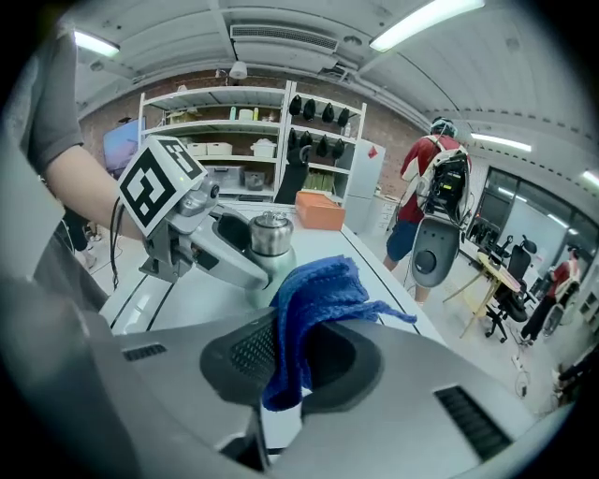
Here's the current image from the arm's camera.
Q1. Would you say point (386,146) or point (194,136) is farther from the camera? Reply in plain English.
A1. Between point (386,146) and point (194,136), the greater distance from the camera belongs to point (386,146).

Q2. How far off is point (353,255) from whoever took this picture? Reply in plain English.
A2. The distance from the camera to point (353,255) is 14.6 inches.

Q3. What's the distance to point (306,213) from the camera position? Reply in plain English.
A3. The distance between the camera and point (306,213) comes out to 18.1 inches.

Q4. Find the distance between point (353,255) and point (287,229). Reply in plain English.
A4. The vector from point (353,255) to point (287,229) has a length of 11.0 inches.

Q5. quick check: point (394,175) or point (331,250) closer to cam? Reply in plain English.
A5. Of the two, point (394,175) and point (331,250), the one nearest the camera is point (331,250).

